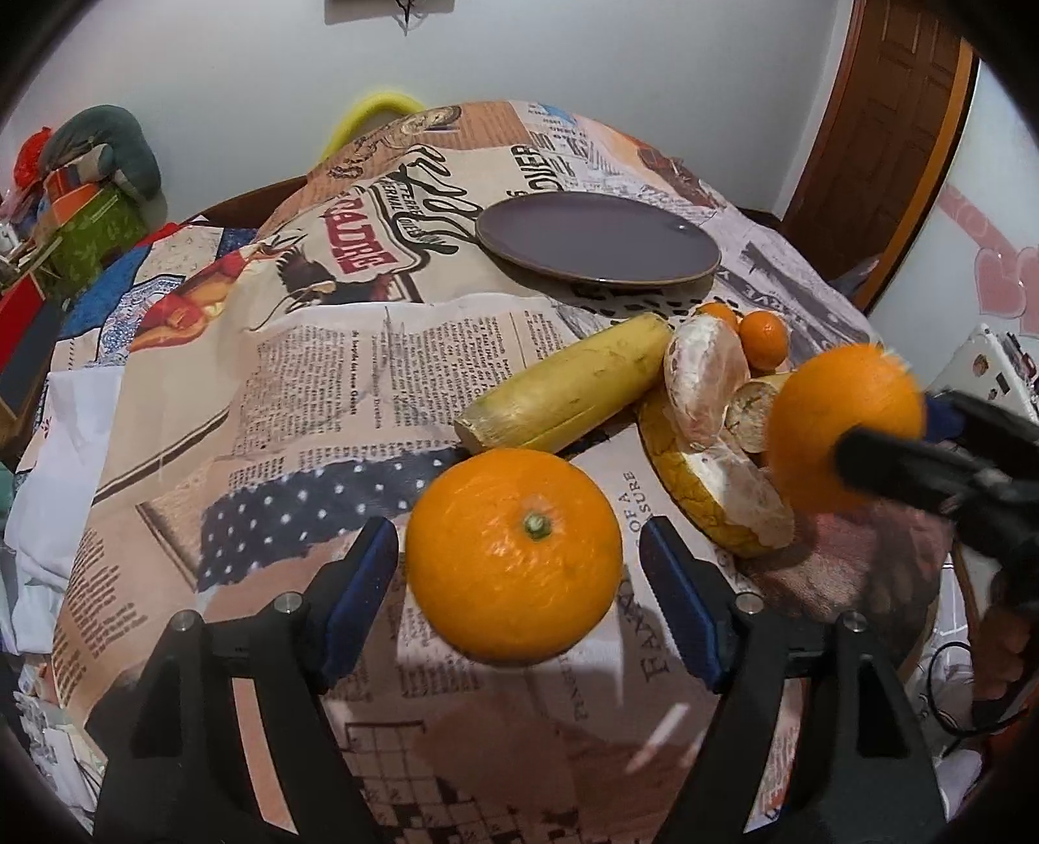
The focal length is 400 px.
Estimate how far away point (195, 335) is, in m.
0.214
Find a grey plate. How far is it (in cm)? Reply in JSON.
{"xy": [604, 238], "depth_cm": 30.7}
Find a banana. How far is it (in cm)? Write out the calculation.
Location: (543, 408)
Opposite edges: (549, 355), (590, 430)
Size in the image = √((590 - 549)² + (430 - 355)²) = 85 px
Actual size ≈ 3.4 cm
Depth = focal length × actual size / size in the image = 400 × 3.4 / 85 = 16.0 cm
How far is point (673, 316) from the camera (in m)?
0.250
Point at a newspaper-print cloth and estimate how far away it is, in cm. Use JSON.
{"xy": [297, 385], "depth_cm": 17.3}
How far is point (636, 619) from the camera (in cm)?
12.5
